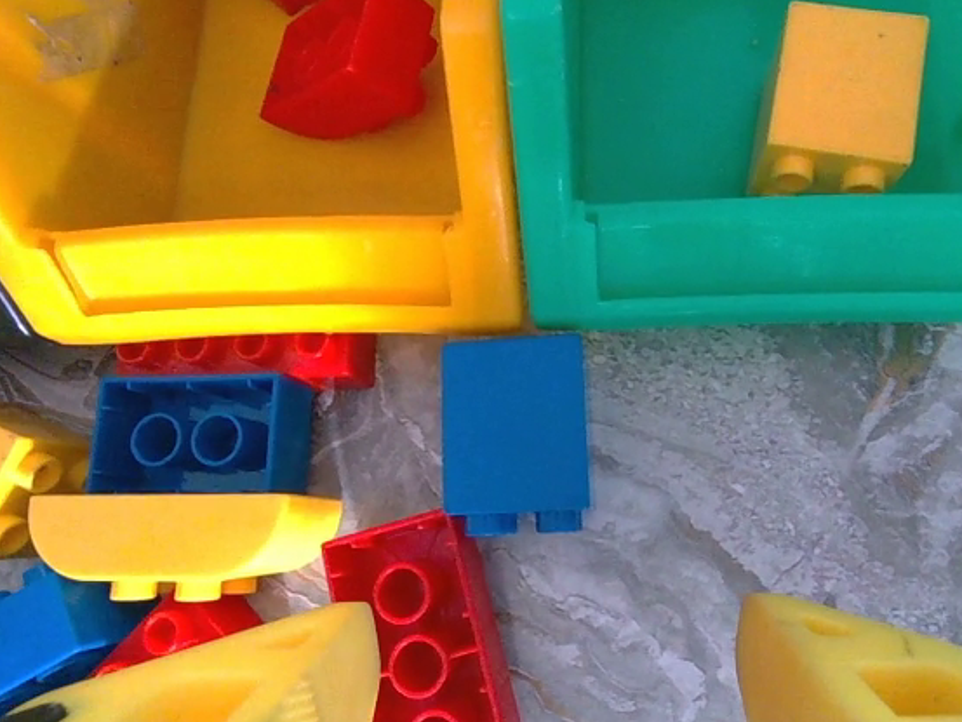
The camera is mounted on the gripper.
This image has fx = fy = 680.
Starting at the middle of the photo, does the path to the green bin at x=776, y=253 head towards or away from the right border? towards
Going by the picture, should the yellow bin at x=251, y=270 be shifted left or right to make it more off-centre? left
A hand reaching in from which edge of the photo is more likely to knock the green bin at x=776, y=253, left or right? right
